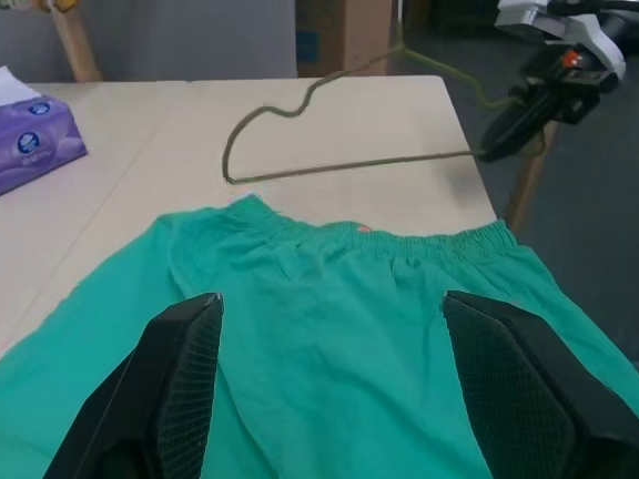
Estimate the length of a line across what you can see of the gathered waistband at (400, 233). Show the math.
Actual size ≈ 22.5 cm
Endpoints: (230, 216), (516, 246)
Apparent size = √((516 - 230)² + (246 - 216)²) = 288 px
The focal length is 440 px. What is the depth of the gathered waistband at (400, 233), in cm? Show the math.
Depth = focal length · actual size / apparent size = 440 · 22.5 / 288 = 34.4 cm
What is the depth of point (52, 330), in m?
0.303
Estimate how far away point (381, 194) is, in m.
0.425
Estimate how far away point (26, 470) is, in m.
0.233
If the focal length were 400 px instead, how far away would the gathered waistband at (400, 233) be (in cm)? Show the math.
Depth = focal length · actual size / apparent size = 400 · 22.5 / 288 = 31.2 cm
